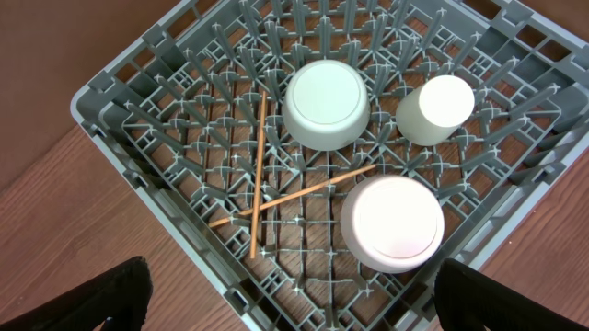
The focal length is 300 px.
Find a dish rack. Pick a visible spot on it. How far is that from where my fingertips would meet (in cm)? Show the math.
Where the fingertips would meet: at (291, 273), depth ≈ 9.5 cm
Dish rack: at (164, 111), depth ≈ 46.5 cm
Ahead = object depth - fingertip depth = 46.5 - 9.5 = 37.0 cm
Right of the fingertips ≈ -19.9 cm
Down from the fingertips ≈ -11.7 cm
Straight-line distance = √(ahead² + right² + down²) = √(37.0² + (-19.9)² + (-11.7)²) = 43.6 cm
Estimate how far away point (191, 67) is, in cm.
47.9
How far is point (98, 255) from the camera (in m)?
0.443
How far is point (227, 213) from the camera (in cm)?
42.7
